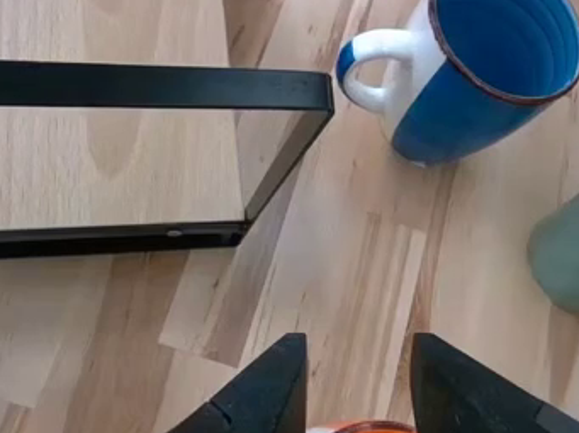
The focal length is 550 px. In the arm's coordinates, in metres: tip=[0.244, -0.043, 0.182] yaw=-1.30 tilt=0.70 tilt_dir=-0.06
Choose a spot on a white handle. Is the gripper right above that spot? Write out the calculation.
White handle: at (382, 43)
Where the gripper would land: (241, 408)
Gap right in the picture: about 0.052 m
Gap up in the picture: about 0.173 m
Picture right, in the arm's axes = (cos(yaw), sin(yaw)) = (cos(-1.30), sin(-1.30)) = (0.267, -0.964)
Picture up, in the arm's axes = (-sin(yaw), cos(yaw)) = (0.964, 0.267)
Move = gap right * picture right + gap up * picture up = 0.052 * (0.267, -0.964) + 0.173 * (0.964, 0.267) = (0.181, -0.004) m
Goal = tip + move = (0.244, -0.043) + (0.181, -0.004) = (0.425, -0.047) m
Length of the move = sqrt(0.181^2 + (-0.004)^2) = 0.181 m
Lined up (within 0.02 m)? 0.181 >= 0.02, so no
